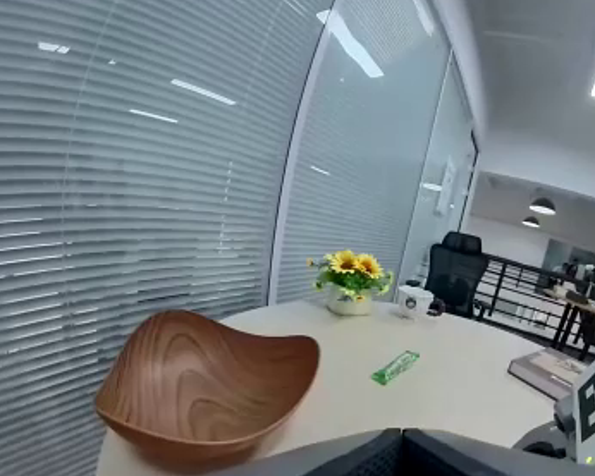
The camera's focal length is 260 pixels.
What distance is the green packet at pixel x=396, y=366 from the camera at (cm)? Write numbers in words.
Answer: thirty-eight centimetres
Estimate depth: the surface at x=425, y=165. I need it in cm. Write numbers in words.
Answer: one hundred fifty-nine centimetres
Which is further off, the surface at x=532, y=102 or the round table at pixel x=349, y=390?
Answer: the surface at x=532, y=102
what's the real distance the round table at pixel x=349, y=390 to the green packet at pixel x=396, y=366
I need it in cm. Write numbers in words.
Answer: ten centimetres
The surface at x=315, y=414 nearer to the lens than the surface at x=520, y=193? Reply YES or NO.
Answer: YES
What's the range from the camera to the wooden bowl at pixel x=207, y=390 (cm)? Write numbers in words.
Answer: thirty-one centimetres
